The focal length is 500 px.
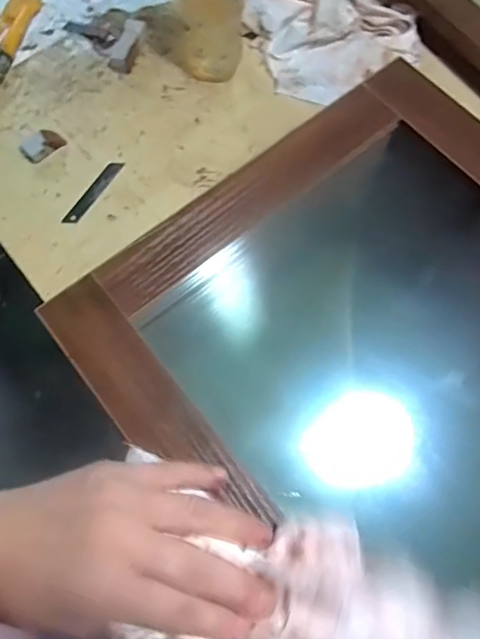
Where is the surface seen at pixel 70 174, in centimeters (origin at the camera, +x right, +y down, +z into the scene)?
(-20.7, -17.7, 59.5)

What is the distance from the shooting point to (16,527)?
252 mm

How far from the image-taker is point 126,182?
59.0cm

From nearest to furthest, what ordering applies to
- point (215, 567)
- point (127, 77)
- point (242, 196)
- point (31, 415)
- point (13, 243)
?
point (215, 567)
point (242, 196)
point (13, 243)
point (127, 77)
point (31, 415)

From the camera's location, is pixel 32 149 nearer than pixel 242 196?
No

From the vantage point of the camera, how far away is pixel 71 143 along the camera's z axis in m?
0.606

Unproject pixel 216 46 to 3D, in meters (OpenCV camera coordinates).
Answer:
(-0.028, -0.327, 0.581)

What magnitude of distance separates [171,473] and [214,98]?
0.509m

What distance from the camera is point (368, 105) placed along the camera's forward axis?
0.387m

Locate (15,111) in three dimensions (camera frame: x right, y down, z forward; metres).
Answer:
(-0.285, -0.265, 0.615)

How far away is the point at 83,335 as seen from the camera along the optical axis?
0.317 meters

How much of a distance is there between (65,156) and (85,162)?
0.027 m

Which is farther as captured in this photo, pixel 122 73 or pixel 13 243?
pixel 122 73

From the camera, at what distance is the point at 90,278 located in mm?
330

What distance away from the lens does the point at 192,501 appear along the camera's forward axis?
0.265m

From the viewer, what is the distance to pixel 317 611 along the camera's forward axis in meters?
0.261

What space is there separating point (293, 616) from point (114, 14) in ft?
2.420

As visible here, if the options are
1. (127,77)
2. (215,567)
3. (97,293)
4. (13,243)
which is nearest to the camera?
(215,567)

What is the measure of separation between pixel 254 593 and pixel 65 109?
598 mm

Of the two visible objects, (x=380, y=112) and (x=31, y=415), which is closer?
(x=380, y=112)

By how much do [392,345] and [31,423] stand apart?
116.0 centimetres

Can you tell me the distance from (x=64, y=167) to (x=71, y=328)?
355 millimetres

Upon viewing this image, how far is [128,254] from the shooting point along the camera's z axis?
33.9cm
